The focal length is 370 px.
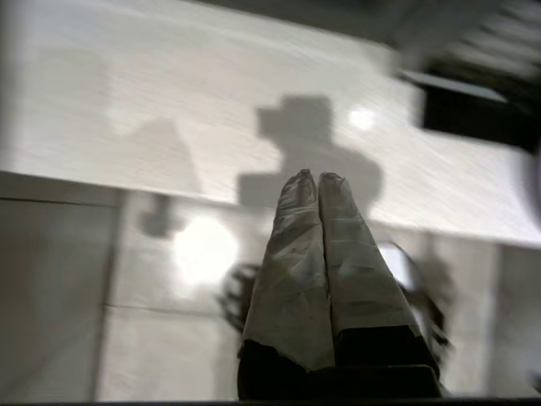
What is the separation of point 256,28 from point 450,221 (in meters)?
0.277

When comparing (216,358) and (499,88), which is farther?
(216,358)

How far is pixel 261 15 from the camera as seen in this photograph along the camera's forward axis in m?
0.357

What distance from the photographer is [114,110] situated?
33.8 centimetres

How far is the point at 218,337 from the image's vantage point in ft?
3.719

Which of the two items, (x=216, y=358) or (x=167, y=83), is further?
(x=216, y=358)

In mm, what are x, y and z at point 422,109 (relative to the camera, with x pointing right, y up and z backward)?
(156, 96, -372)

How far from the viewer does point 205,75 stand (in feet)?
1.148

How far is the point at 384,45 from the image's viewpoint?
369 mm

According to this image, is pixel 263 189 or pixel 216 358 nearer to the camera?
pixel 263 189

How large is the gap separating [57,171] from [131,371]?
3.258ft

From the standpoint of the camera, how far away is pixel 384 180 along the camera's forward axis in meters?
0.370

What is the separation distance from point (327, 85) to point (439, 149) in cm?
13.4

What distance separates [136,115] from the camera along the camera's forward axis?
1.116 feet

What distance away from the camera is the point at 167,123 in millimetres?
343

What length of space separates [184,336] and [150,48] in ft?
3.183

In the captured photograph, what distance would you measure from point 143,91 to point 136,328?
3.103ft

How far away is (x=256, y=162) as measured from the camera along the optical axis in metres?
0.351

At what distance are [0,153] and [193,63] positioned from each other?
0.186m

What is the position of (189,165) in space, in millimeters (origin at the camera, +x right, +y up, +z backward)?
(-75, 35, -342)

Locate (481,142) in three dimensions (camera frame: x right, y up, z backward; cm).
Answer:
(22.4, 6.4, -38.1)
